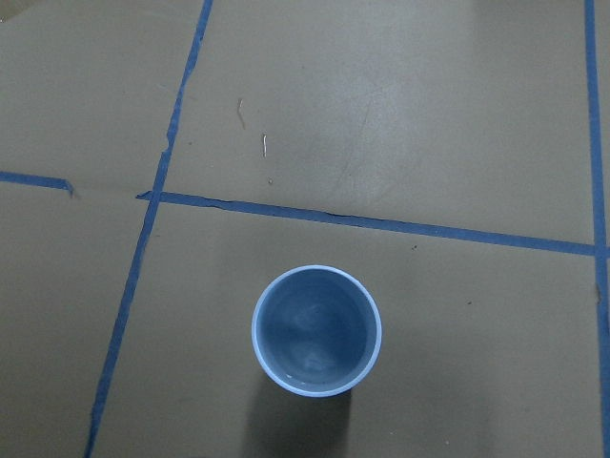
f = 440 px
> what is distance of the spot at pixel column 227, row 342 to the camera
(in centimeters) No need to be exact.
37cm
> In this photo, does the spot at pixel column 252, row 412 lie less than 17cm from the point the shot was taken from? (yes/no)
no
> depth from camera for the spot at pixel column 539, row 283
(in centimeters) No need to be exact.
38cm
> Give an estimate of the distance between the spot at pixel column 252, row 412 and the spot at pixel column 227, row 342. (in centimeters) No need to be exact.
6cm
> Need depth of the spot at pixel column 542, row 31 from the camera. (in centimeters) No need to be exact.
45cm
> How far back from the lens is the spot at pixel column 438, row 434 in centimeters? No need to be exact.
34cm
